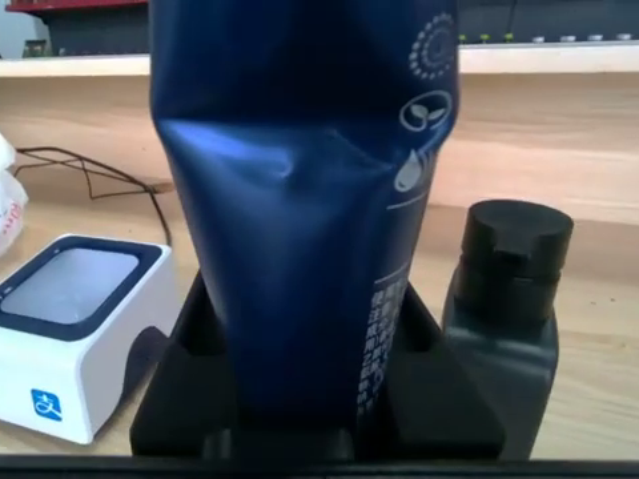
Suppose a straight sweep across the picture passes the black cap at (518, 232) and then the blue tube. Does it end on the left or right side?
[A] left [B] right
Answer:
[A]
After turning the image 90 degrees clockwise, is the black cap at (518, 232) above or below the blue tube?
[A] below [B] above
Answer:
[A]
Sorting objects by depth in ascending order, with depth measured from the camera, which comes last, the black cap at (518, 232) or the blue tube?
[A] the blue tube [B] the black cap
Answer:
[B]
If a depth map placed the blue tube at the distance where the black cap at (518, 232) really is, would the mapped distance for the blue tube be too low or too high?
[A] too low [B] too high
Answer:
[B]
